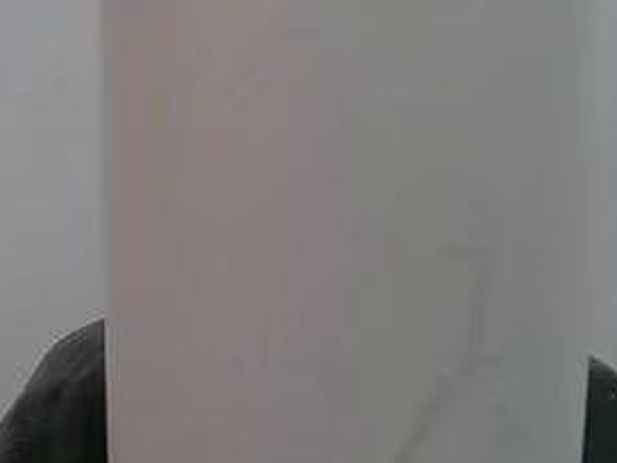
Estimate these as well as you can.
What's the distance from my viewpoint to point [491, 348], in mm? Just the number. 57
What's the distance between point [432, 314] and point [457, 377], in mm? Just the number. 4
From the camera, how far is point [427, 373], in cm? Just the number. 6
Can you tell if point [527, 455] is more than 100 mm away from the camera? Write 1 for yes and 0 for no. 0
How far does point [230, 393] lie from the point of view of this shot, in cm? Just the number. 6
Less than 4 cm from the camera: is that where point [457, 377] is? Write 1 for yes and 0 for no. 0
